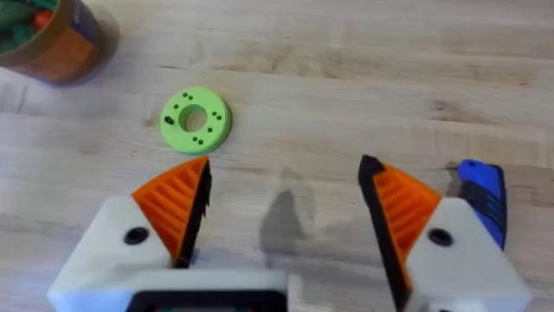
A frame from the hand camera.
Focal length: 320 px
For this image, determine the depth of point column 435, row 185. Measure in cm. About 36.9 cm.
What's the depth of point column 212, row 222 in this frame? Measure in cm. About 38.5 cm.
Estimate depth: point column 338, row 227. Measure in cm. About 36.8 cm.
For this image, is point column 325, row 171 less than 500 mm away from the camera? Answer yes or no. Yes.
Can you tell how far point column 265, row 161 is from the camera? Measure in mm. About 396 mm.
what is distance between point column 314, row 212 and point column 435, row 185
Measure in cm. About 14.5 cm.
